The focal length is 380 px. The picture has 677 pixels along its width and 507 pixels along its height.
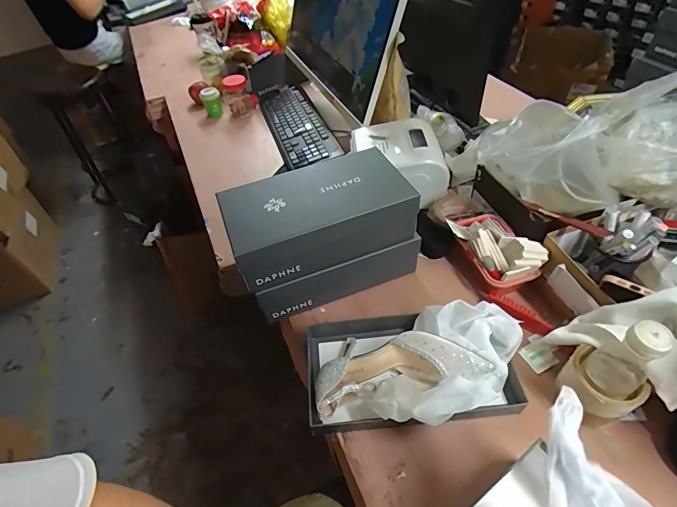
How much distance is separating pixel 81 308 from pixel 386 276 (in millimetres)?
1404

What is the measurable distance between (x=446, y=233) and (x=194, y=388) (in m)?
1.111

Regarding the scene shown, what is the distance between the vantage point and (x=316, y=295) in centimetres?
67.4

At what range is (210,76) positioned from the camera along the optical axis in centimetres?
128.9

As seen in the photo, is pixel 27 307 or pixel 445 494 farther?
pixel 27 307

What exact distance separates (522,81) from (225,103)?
1.391 metres

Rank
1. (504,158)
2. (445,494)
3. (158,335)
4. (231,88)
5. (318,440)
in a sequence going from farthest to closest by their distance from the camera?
1. (158,335)
2. (318,440)
3. (231,88)
4. (504,158)
5. (445,494)

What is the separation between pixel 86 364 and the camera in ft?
4.581

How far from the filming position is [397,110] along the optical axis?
0.896 metres

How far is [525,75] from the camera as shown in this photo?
5.783 ft

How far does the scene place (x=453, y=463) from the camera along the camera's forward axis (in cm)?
50.4

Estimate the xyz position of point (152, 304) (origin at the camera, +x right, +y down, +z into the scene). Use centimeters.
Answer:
(-74.3, 20.5, 153.0)

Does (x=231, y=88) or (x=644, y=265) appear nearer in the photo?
(x=644, y=265)

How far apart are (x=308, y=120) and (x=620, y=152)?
0.729 m

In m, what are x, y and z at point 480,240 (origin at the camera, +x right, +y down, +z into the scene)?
(0.247, -0.023, 0.665)

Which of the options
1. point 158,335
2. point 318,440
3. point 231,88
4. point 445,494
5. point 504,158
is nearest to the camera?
point 445,494

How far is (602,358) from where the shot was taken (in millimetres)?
488

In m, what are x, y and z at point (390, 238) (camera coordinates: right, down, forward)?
(0.087, -0.026, 0.644)

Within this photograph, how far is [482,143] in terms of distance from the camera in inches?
32.21

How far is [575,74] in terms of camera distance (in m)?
1.771

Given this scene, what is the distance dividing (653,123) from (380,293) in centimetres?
52.4

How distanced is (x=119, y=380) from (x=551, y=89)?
2232mm

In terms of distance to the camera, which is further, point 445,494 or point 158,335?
point 158,335
